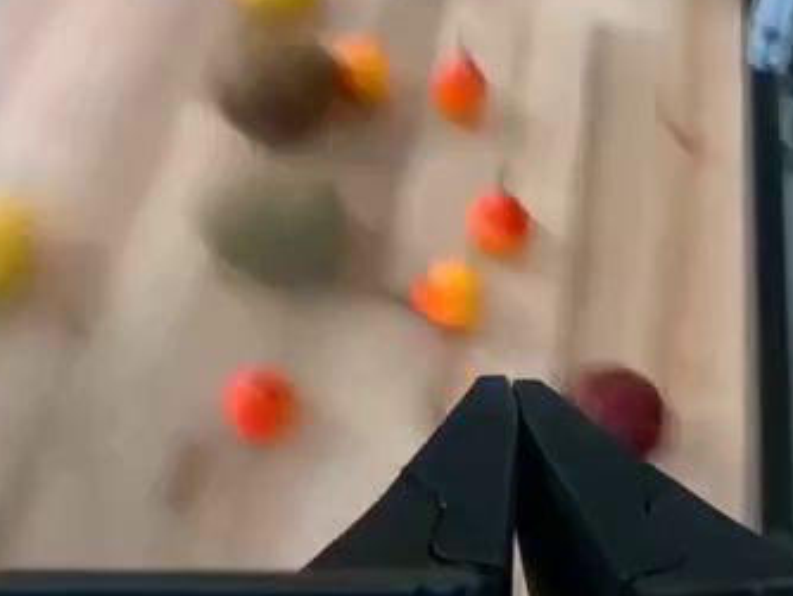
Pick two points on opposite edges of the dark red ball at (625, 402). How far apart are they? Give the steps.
Actual size ≈ 4.5 cm
Edge pixels: (582, 368), (666, 435)
Apparent size = √((666 − 582)² + (435 − 368)²) = 107 px
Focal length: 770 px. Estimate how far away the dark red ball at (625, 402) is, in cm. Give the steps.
Depth = focal length × actual size ÷ apparent size = 770 × 4.5 ÷ 107 = 32.4 cm
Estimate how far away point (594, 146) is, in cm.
43.4
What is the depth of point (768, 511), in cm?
34.2
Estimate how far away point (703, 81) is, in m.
0.459
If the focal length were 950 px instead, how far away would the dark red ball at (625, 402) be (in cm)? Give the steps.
Depth = focal length × actual size ÷ apparent size = 950 × 4.5 ÷ 107 = 40.0 cm
